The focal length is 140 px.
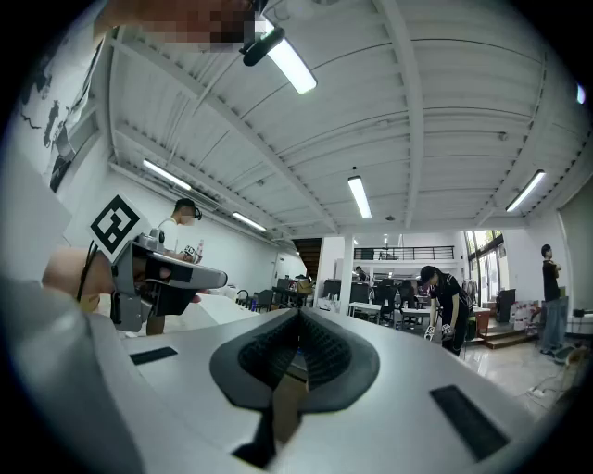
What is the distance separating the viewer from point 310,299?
444.2 centimetres

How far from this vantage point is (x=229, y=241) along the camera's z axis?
16.626 ft

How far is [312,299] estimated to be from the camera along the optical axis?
4497mm

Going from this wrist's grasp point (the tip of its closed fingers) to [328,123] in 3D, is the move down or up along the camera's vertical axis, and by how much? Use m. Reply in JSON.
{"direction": "up", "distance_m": 1.529}

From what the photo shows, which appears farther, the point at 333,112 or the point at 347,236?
the point at 347,236

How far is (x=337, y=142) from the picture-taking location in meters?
1.733

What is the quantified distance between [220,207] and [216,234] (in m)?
0.992

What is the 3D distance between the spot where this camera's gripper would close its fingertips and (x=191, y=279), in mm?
146

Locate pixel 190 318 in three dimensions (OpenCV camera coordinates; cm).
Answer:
(-186.8, 138.2, 186.3)

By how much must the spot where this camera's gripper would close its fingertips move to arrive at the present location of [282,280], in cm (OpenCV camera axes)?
(-63.2, 153.9, 502.8)

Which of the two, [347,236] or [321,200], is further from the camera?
[347,236]

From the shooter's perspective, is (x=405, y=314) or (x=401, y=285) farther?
(x=401, y=285)

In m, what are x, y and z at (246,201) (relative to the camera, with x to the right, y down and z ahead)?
(-1.497, -1.028, 3.754)

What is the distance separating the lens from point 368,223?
3.904 meters

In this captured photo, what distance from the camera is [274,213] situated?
428.9 cm

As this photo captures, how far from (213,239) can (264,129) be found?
4198 millimetres

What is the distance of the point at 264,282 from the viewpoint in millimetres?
6179

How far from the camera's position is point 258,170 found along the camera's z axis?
2.570 m

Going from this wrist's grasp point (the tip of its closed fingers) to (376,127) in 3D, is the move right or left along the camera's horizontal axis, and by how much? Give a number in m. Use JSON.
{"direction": "right", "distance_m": 0.988}

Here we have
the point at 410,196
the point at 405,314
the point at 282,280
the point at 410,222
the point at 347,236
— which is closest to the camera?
the point at 410,196

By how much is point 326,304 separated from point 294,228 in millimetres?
2893

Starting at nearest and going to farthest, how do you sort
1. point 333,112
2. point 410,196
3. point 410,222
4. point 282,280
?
point 333,112 → point 410,196 → point 410,222 → point 282,280

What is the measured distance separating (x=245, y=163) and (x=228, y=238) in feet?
11.246

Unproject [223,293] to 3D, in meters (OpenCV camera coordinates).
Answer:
(-2.756, 2.058, 4.586)

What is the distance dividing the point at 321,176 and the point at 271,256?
190.22 inches

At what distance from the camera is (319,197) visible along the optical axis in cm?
314.0

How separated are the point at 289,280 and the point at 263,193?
3.191 metres
